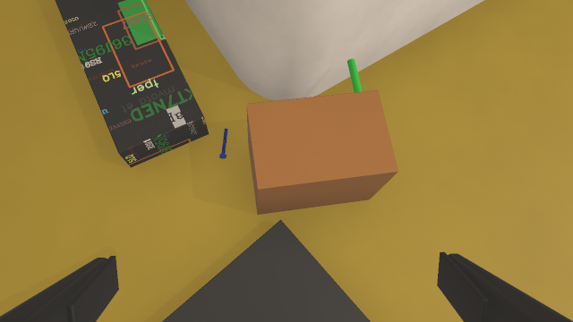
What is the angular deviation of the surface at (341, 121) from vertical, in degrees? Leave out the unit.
90

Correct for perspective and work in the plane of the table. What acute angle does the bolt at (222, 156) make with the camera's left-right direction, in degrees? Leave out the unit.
87

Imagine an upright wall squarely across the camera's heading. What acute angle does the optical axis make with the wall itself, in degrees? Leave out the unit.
20

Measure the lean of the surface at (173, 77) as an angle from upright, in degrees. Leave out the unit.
90

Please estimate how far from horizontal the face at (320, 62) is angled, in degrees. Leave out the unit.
90

